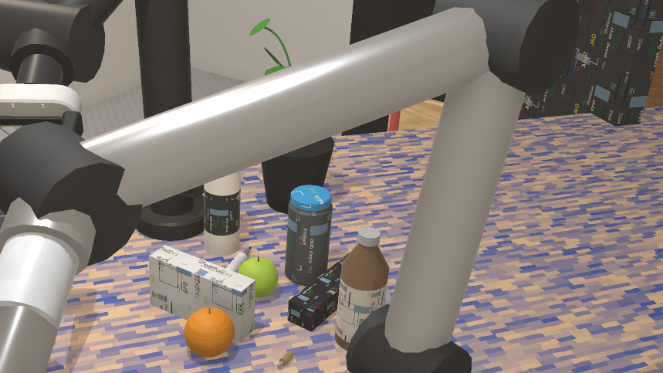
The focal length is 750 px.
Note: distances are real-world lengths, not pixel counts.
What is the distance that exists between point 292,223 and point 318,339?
0.184m

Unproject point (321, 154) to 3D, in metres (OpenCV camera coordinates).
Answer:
(-0.018, -0.057, 1.353)

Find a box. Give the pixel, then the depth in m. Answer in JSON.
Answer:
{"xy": [201, 288], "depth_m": 1.065}

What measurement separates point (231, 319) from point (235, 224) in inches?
9.69

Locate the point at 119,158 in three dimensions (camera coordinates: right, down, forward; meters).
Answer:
(-0.190, -0.025, 0.673)

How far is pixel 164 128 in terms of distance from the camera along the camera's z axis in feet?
2.243

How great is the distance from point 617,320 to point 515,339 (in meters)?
0.186

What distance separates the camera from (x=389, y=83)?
0.710 m

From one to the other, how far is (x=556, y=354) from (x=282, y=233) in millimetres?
509

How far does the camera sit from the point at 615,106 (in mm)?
1941

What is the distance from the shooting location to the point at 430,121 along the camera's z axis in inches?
84.42

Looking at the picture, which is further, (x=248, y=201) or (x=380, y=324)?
(x=248, y=201)

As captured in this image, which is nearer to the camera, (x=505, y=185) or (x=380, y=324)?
(x=380, y=324)

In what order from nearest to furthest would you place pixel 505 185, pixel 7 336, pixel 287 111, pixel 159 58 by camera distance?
pixel 7 336, pixel 287 111, pixel 159 58, pixel 505 185

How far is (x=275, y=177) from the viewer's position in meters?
1.372

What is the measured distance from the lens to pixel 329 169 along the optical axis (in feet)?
5.238

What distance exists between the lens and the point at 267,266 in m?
1.150

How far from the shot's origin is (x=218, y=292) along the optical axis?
1051 millimetres

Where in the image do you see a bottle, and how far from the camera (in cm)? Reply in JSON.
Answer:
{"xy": [360, 285], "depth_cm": 101.8}

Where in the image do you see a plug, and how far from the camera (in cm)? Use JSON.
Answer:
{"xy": [285, 359], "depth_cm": 103.0}
